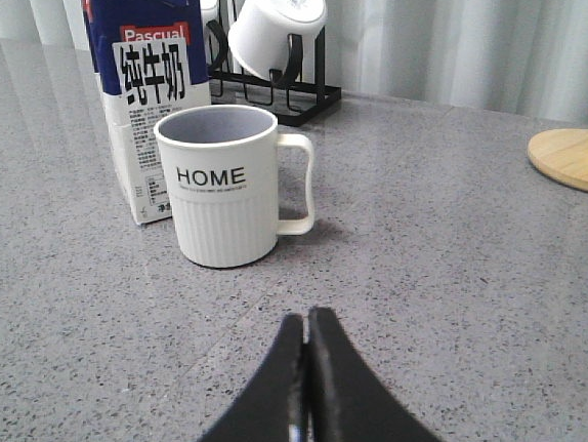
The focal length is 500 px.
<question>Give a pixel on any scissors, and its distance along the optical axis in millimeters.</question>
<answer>The camera can't see the scissors from here.</answer>
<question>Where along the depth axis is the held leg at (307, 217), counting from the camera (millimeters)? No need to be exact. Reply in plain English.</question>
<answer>I can't tell, because I don't see any held leg.</answer>
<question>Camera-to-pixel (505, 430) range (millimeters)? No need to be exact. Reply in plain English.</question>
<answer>246mm or so.</answer>
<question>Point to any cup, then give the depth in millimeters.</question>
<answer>(226, 184), 322mm</answer>
